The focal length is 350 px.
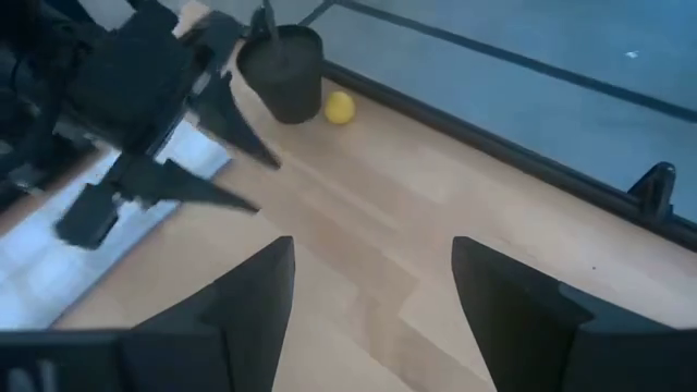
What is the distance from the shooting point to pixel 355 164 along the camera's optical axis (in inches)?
19.10

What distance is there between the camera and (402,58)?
1934 millimetres

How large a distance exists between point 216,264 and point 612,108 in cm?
176.6

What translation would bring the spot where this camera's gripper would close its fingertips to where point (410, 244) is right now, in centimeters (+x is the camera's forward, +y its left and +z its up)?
(30.6, -5.9, -3.9)

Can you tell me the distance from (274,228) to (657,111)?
1.796m

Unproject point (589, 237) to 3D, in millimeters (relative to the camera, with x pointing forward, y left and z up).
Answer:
(391, -268, -47)

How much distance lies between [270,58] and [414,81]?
145.9 centimetres

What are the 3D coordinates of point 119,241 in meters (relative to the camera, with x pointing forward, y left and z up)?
(0.444, 0.295, -0.058)

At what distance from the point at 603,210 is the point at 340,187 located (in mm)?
317

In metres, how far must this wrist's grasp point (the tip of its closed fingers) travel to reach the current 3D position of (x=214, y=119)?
0.210

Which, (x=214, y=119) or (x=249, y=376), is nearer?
(x=249, y=376)

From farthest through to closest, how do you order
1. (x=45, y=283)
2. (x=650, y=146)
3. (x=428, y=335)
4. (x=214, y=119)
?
(x=650, y=146) → (x=45, y=283) → (x=428, y=335) → (x=214, y=119)

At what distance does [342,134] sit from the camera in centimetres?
51.7

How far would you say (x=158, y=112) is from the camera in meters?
0.228

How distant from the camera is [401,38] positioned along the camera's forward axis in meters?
2.036

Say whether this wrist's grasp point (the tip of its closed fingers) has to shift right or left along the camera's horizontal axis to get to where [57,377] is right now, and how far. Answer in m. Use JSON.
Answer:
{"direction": "left", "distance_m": 0.040}

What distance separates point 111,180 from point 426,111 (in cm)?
40.2

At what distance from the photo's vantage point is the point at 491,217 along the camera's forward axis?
0.419 metres

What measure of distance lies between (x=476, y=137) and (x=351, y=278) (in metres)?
0.250

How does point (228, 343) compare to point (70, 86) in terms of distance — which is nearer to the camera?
point (228, 343)

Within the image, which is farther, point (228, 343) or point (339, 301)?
point (339, 301)

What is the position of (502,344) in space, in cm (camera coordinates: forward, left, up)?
(8.0, -3.5, -3.4)

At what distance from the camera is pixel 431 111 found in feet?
1.646

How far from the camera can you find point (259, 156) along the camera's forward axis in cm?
28.3

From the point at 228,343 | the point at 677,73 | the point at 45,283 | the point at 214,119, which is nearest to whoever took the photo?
the point at 228,343

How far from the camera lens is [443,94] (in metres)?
1.724

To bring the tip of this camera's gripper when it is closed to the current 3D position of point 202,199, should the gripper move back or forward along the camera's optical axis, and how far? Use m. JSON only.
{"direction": "forward", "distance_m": 0.137}
